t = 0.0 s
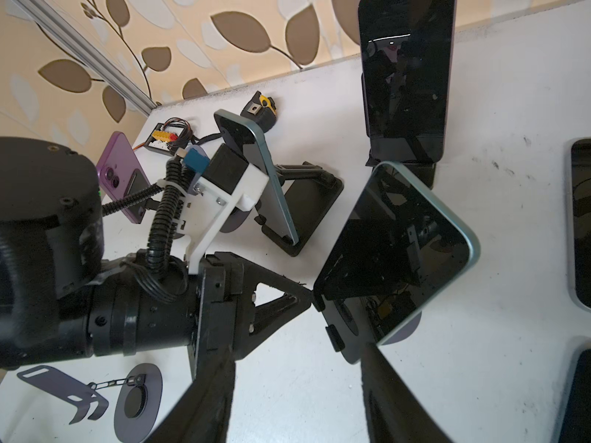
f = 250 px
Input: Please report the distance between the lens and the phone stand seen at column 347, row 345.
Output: 8.0 inches
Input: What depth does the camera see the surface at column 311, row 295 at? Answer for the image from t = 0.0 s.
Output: 9.0 inches
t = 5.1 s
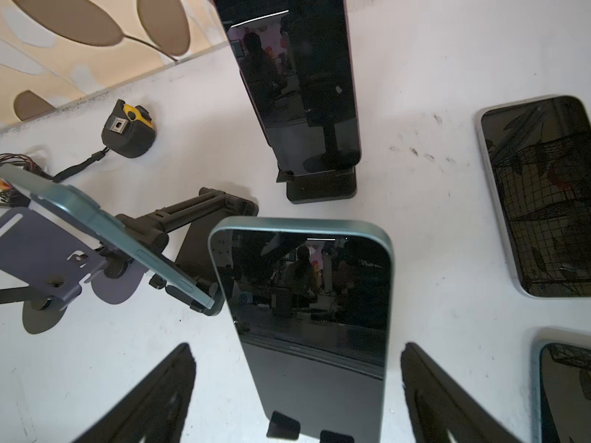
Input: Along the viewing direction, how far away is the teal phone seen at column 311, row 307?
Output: 4.0 inches
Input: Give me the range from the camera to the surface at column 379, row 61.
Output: 10.6 inches
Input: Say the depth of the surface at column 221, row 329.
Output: 9.7 inches
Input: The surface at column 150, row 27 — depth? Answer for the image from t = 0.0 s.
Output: 20.5 inches
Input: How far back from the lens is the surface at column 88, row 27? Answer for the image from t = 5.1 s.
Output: 13.8 inches
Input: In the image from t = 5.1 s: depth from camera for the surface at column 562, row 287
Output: 6.7 inches
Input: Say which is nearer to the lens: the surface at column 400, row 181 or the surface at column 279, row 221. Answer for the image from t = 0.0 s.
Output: the surface at column 400, row 181
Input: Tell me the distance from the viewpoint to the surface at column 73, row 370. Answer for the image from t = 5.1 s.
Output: 11.3 inches
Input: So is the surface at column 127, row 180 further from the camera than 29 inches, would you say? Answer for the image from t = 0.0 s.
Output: no
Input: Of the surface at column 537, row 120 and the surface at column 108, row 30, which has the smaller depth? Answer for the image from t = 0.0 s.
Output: the surface at column 537, row 120
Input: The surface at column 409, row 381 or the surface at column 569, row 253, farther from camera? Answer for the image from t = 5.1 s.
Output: the surface at column 569, row 253
